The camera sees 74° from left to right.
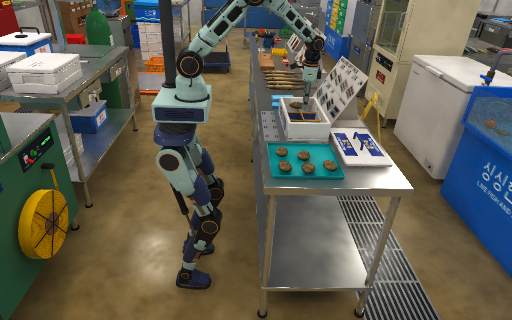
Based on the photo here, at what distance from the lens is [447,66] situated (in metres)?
2.84

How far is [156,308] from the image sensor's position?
1722 millimetres

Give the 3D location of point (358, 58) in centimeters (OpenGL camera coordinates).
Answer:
(136.7, 135.4, -451.3)

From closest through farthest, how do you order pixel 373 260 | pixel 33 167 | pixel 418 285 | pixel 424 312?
pixel 373 260 < pixel 33 167 < pixel 424 312 < pixel 418 285

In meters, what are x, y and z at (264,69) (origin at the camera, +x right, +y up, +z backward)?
(0.065, 0.690, -2.580)

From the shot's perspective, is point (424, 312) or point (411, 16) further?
point (411, 16)

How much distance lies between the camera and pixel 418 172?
9.794 feet

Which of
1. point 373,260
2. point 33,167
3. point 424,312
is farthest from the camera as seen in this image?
point 424,312

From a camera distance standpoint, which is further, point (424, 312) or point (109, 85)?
point (109, 85)

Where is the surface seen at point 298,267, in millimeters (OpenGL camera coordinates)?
(214, -542, -1706)

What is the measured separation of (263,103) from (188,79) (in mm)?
714

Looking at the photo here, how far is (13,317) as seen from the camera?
5.397ft

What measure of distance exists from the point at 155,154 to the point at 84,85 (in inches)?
38.59

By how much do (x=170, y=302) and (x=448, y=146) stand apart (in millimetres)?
2319

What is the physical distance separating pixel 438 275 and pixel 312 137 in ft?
3.94

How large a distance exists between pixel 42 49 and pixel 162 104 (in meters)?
1.64

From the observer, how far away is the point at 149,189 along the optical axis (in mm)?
2587

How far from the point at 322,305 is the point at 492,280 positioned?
3.457 ft

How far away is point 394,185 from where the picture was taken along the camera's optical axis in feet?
4.32

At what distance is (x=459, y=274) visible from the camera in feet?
6.58

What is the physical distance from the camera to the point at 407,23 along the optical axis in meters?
3.18

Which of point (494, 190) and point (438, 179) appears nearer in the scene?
point (494, 190)

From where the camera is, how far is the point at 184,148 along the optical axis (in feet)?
4.84
